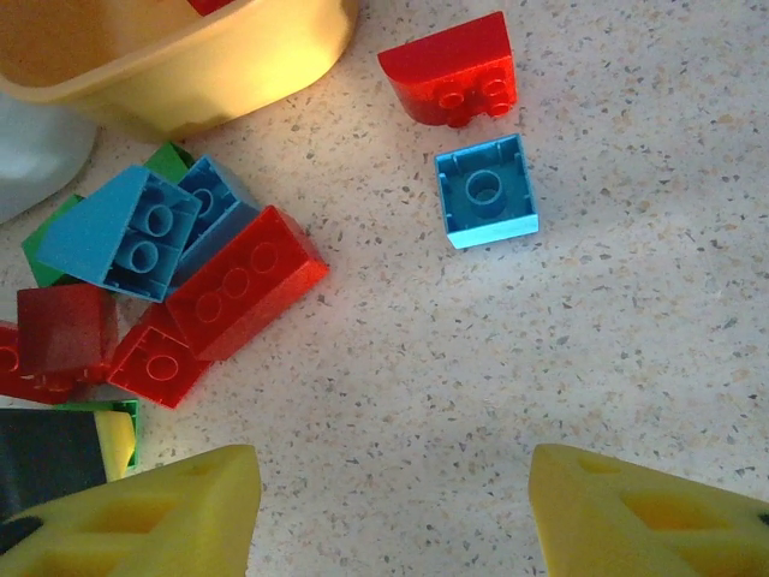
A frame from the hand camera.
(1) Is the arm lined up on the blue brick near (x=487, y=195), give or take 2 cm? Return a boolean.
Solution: false
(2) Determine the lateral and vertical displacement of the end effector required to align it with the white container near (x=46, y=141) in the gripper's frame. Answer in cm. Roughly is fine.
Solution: Go 17 cm to the left and 4 cm up.
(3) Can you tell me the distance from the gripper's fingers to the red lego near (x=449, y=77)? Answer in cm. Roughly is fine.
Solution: 14 cm from the fingertips.
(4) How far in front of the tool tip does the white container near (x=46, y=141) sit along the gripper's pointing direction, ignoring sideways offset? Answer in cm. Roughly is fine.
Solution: Still 17 cm.
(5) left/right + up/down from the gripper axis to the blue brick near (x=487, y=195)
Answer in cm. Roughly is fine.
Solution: The sideways and vertical offset from the gripper's axis to the blue brick near (x=487, y=195) is 4 cm to the right and 3 cm up.
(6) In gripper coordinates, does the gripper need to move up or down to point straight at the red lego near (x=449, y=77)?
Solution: In the gripper's frame, pointing straight at the red lego near (x=449, y=77) requires the gripper to move up.
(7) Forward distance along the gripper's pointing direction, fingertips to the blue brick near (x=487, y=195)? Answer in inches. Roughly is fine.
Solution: That'd be 4 in.
